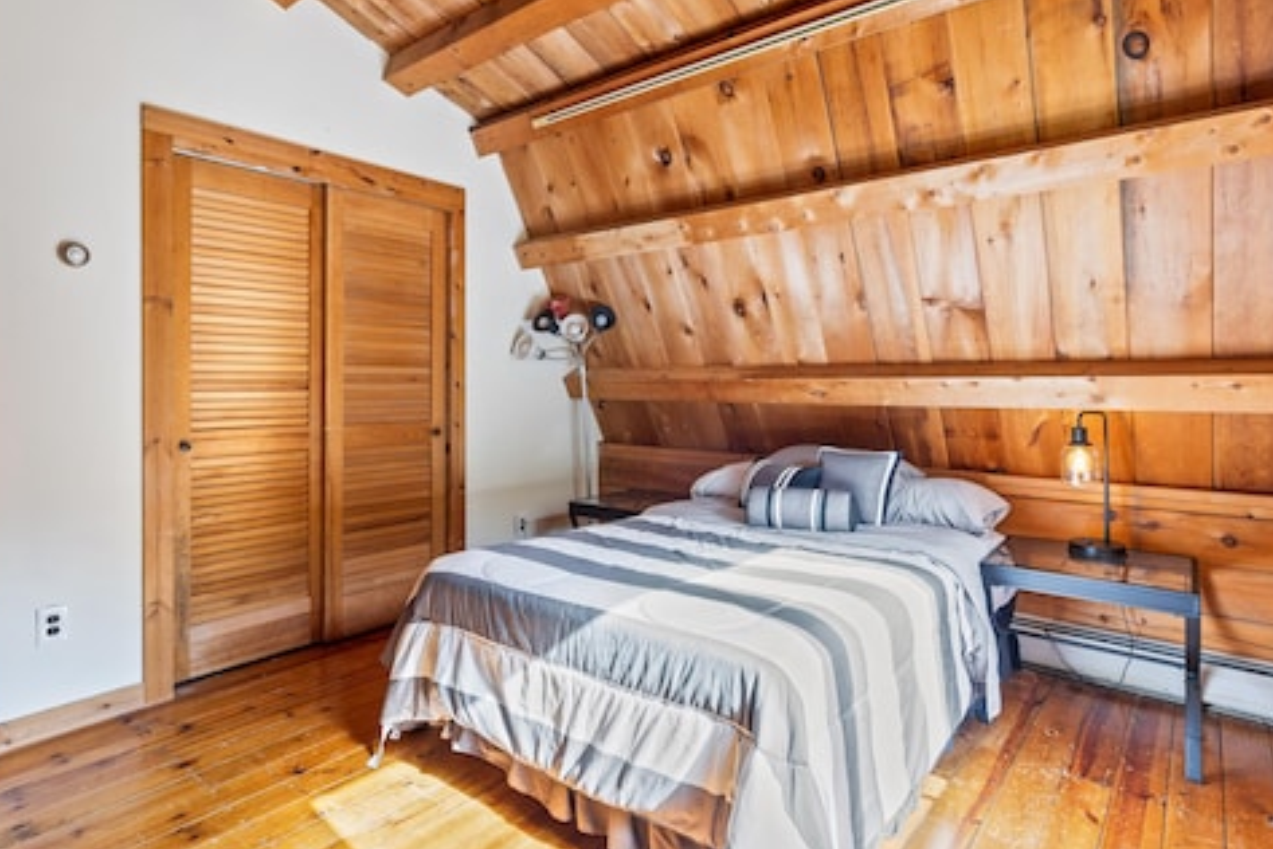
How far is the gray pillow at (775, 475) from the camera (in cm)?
310.2
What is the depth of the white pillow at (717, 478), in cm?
357.0
